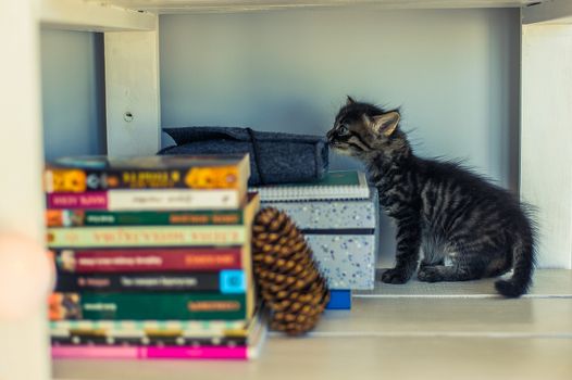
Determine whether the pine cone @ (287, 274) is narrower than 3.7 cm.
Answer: no
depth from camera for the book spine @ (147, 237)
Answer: 129.6 cm
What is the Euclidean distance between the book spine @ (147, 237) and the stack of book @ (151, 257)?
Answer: 2.0 cm
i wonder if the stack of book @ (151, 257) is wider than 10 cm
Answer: yes
